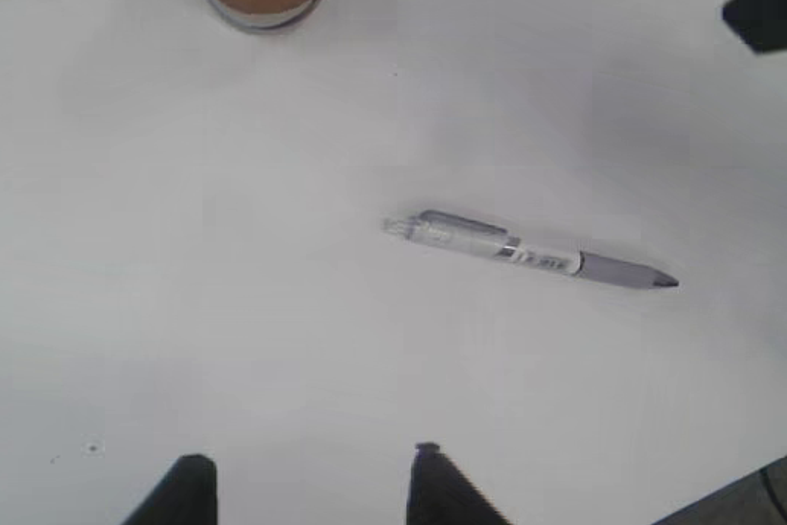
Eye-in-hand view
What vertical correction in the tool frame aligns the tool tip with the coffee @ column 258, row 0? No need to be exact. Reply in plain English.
From the hand camera's perspective, the coffee @ column 258, row 0 is offset from the gripper centerline by 8cm up.
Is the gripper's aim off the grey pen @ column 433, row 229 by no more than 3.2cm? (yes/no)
no
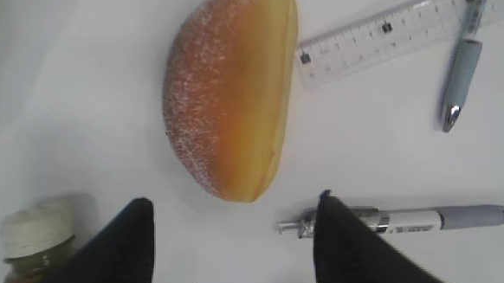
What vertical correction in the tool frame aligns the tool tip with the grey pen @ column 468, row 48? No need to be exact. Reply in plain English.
From the hand camera's perspective, the grey pen @ column 468, row 48 is offset from the gripper centerline by 2cm up.
